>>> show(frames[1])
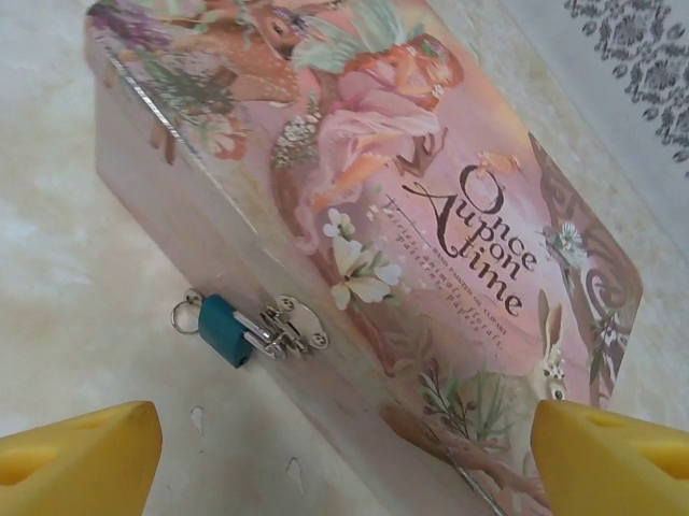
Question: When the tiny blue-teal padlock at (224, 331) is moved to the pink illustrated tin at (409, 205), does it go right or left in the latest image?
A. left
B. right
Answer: B

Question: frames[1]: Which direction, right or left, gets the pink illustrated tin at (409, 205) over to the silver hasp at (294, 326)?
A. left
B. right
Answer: A

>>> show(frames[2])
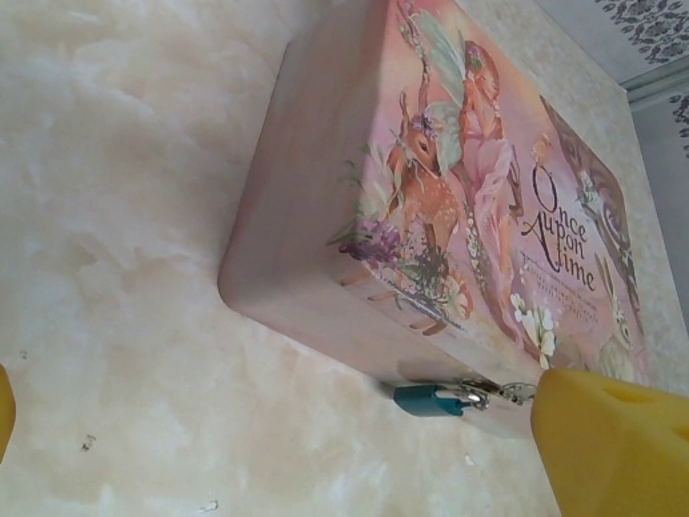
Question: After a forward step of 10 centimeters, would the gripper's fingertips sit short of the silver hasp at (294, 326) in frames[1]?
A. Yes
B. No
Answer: B

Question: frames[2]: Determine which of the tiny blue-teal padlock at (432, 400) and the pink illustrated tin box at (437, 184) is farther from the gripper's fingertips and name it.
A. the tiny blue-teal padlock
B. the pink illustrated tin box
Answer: A

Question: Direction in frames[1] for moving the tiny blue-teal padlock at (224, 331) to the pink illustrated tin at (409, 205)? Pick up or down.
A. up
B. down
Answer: A

